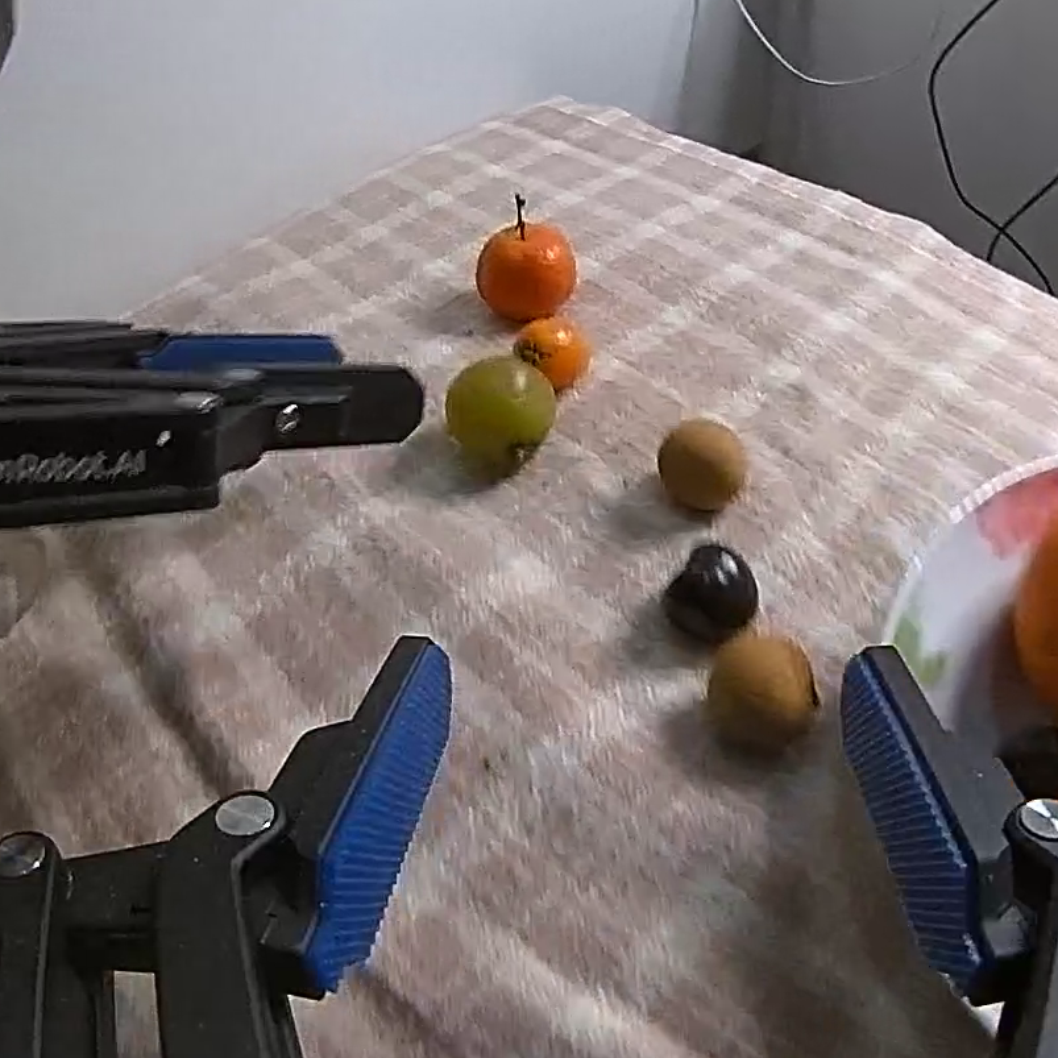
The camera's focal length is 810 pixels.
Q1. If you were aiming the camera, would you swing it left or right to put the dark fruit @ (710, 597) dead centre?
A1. Right.

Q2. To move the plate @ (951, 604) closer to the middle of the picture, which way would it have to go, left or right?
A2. Left.

